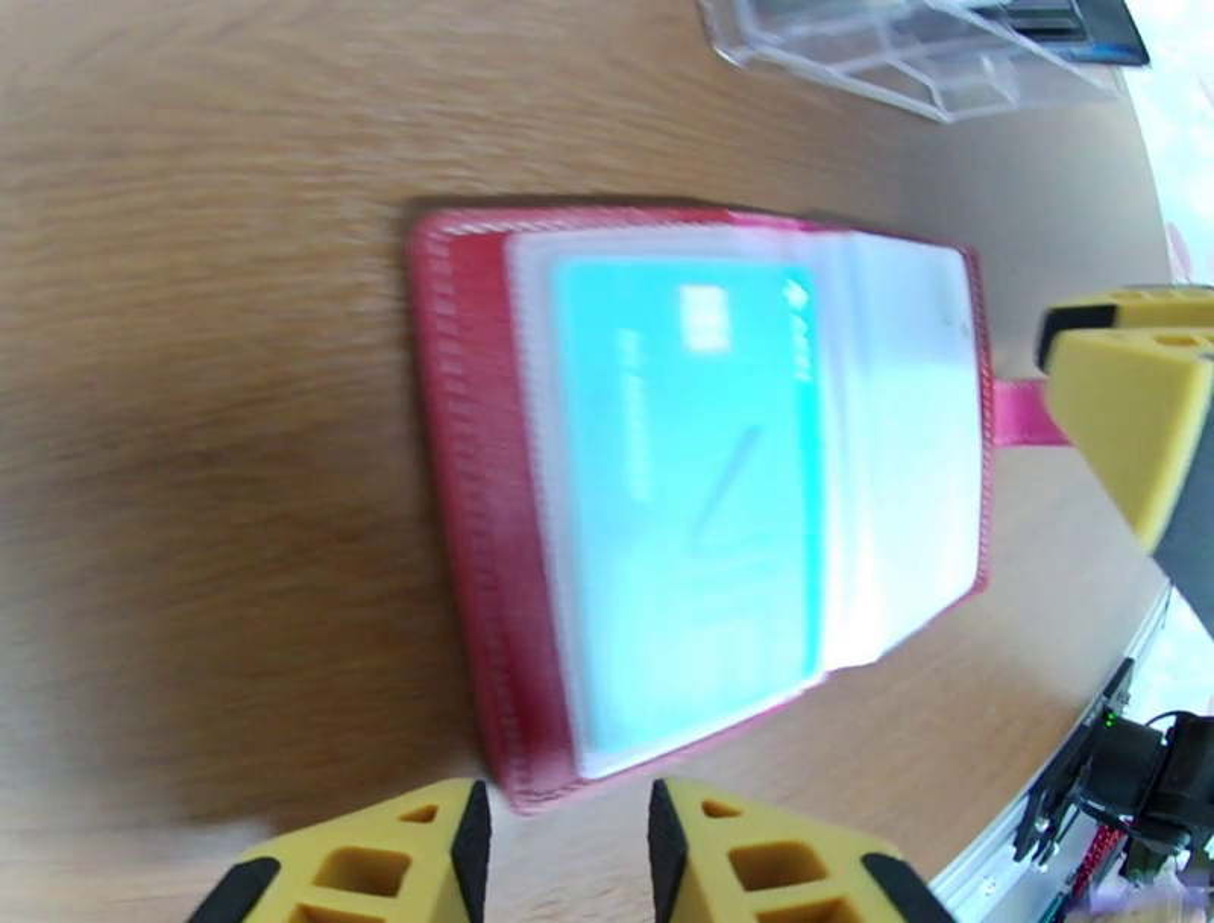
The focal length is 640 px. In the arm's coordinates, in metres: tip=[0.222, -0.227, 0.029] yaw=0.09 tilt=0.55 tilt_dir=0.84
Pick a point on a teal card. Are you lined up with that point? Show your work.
Teal card: pixel (682, 486)
Going straight down, the gripper lands at: (556, 746)
Gap right in the image ≈ 0.022 m
Gap up in the image ≈ 0.044 m
Image right, in the arm's axes = (cos(yaw), sin(yaw)) = (cos(0.09), sin(0.09)) = (0.996, 0.090)
Image up, in the arm's axes = (-sin(yaw), cos(yaw)) = (-0.090, 0.996)
Move = gap right * image right + gap up * image up = 0.022 * (0.996, 0.090) + 0.044 * (-0.090, 0.996) = (0.018, 0.046) m
Goal = tip + move = (0.222, -0.227) + (0.018, 0.046) = (0.240, -0.181) m
Distance to move = sqrt(0.018^2 + 0.046^2) = 0.049 m
Lined up (within 0.02 m)? 0.049 >= 0.02, so no
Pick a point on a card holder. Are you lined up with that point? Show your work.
Card holder: pixel (456, 501)
Going straight down, the gripper lands at: (556, 746)
Gap right in the image ≈ -0.016 m
Gap up in the image ≈ 0.044 m
Image right, in the arm's axes = (cos(yaw), sin(yaw)) = (cos(0.09), sin(0.09)) = (0.996, 0.090)
Image up, in the arm's axes = (-sin(yaw), cos(yaw)) = (-0.090, 0.996)
Move = gap right * image right + gap up * image up = -0.016 * (0.996, 0.090) + 0.044 * (-0.090, 0.996) = (-0.020, 0.042) m
Goal = tip + move = (0.222, -0.227) + (-0.020, 0.042) = (0.202, -0.185) m
Distance to move = sqrt((-0.020)^2 + 0.042^2) = 0.047 m
Lined up (within 0.02 m)? 0.047 >= 0.02, so no
